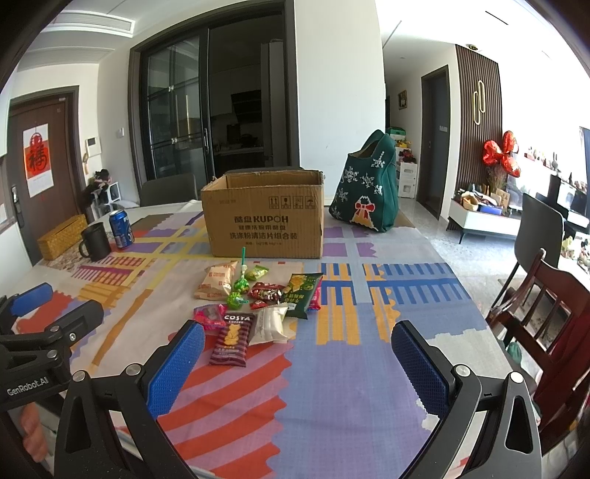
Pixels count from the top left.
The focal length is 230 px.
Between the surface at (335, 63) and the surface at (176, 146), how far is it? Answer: 144.3 cm.
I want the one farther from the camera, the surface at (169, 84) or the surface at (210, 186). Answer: The surface at (169, 84).
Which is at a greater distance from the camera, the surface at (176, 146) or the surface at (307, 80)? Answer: The surface at (176, 146).
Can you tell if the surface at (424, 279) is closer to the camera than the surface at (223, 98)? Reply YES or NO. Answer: YES.
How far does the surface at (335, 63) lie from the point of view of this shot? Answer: 110.9 cm.
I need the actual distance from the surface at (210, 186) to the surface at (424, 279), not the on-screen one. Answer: 45.7 cm.
